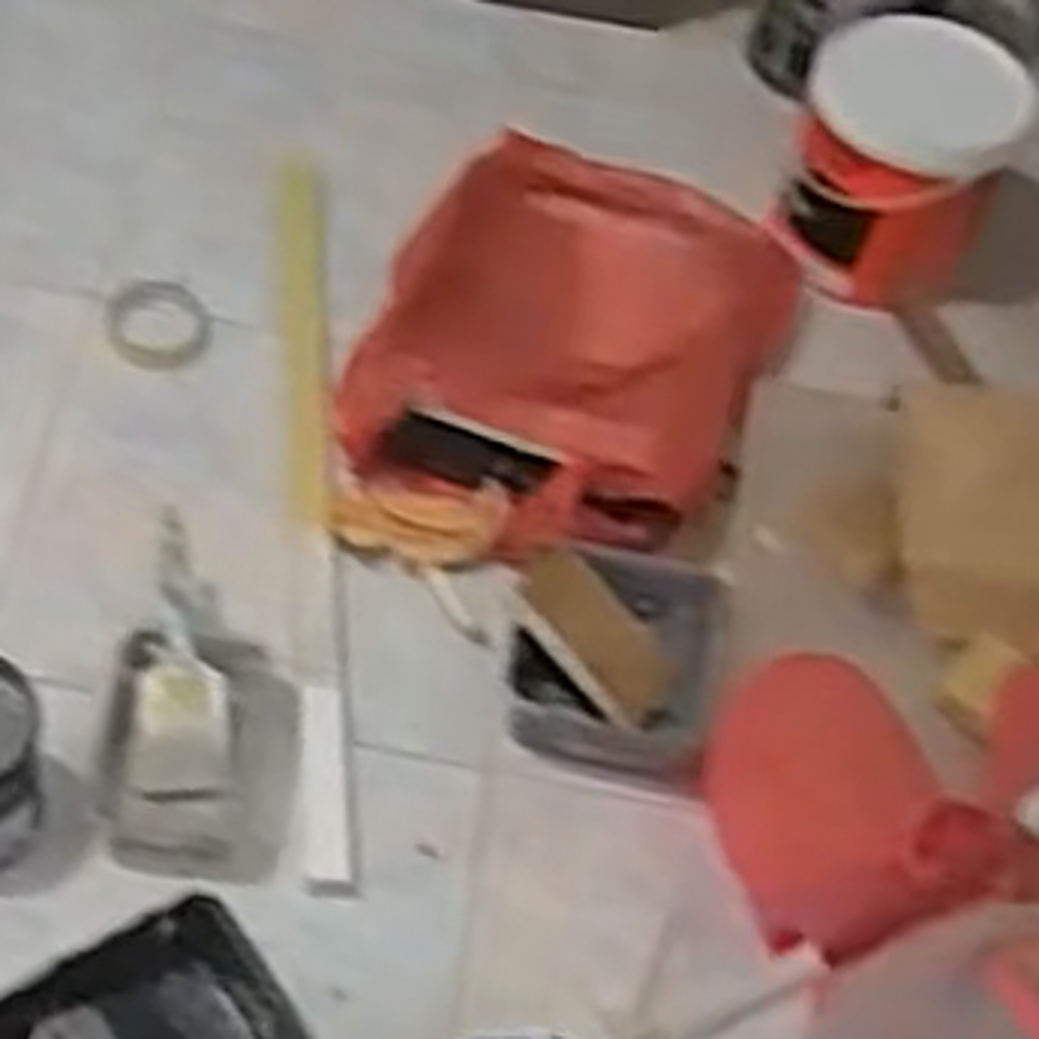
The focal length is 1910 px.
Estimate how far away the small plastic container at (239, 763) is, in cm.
140.2
